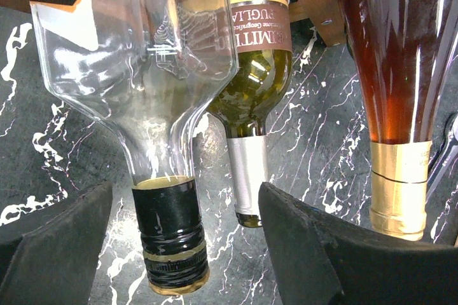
From the fingertips, how far forward (along the gripper axis) is the bottle at (250, 96)? I need it in cm. Round it. Just the number.
=> 6
Would you say the label at (261, 22) is left or right of the gripper?
=> right
Which way, and how far, should the hand shift sideways to be centered on the bottle at (250, 96)? I need it in cm. Round it. Just the number. Positive means right.
=> 4
